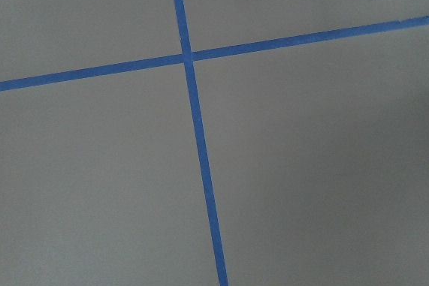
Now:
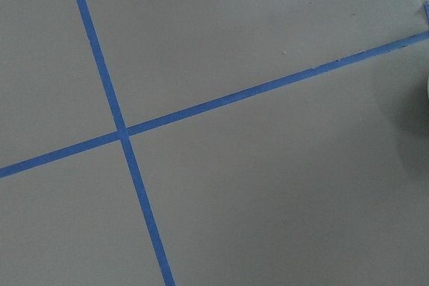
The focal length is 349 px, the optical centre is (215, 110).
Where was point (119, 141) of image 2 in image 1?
[182, 64]
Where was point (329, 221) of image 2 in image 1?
[381, 182]
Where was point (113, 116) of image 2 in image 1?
[179, 38]
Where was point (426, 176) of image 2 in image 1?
out of view
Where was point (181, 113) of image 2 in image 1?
[250, 46]
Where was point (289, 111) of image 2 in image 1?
[364, 63]
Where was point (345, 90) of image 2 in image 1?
out of view
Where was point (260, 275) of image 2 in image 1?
[300, 221]
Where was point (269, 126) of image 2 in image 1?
[339, 75]
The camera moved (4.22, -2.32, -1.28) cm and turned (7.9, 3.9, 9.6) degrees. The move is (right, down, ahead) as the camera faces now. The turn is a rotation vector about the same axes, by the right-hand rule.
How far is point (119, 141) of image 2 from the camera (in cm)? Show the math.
Same point in image 1: (182, 64)
Lens distortion: small
Corrected for the turn = (182, 64) rotated by (-7.9, -3.9, -9.6) degrees = (155, 120)
Shift in x = 155 - 119 = 36 px
Pixels from centre = 155 - 215 = -60 px
Depth = (focal length * move right - pixels from centre * move ahead) / shift = (349 * 4.22 - (-60) * (-1.28)) / 36 = (1472.78 - 76.8) / 36 = 1395.98 / 36 = 38.8 cm
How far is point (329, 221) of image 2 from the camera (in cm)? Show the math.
Same point in image 1: (381, 182)
Lens distortion: small
Corrected for the turn = (381, 182) rotated by (-7.9, -3.9, -9.6) degrees = (371, 203)
Shift in x = 371 - 329 = 42 px
Pixels from centre = 371 - 215 = 156 px
Depth = (focal length * move right - pixels from centre * move ahead) / shift = (349 * 4.22 - 156 * (-1.28)) / 42 = (1472.78 - (-199.68)) / 42 = 1672.46 / 42 = 39.8 cm
